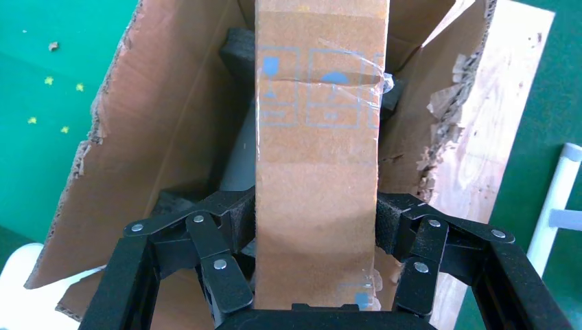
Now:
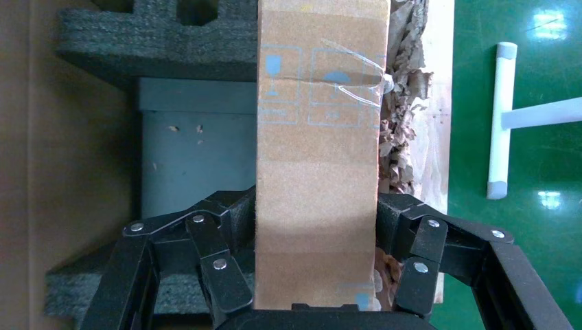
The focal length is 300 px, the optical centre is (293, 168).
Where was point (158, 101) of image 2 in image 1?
hidden
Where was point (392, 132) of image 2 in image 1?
[432, 160]
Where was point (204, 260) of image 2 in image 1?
on the gripper
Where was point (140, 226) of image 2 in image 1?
on the gripper
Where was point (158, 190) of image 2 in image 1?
[243, 167]
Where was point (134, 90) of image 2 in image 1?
[254, 91]
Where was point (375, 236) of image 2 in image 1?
on the gripper
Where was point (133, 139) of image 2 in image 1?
[238, 125]
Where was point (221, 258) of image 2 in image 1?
on the gripper
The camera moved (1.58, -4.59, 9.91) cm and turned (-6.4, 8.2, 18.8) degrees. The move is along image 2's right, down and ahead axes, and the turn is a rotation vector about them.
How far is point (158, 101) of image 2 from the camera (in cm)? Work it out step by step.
In image 1: hidden, so can't triangulate
Depth: about 36.0 cm
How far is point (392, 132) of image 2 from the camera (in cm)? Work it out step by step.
In image 1: (432, 160)
Lens distortion: small
Corrected for the turn = (432, 160) rotated by (6.4, -8.2, -18.8) degrees = (370, 92)
Disparity in y = 92 - 132 = -40 px
Pixels from centre = 92 - 168 = -76 px
Depth = (focal length * move down - pixels from centre * move ahead) / disparity = (300 * (-4.59) - (-76) * 9.91) / (-40) = (-1377 - (-753.16)) / (-40) = -623.84 / (-40) = 15.6 cm
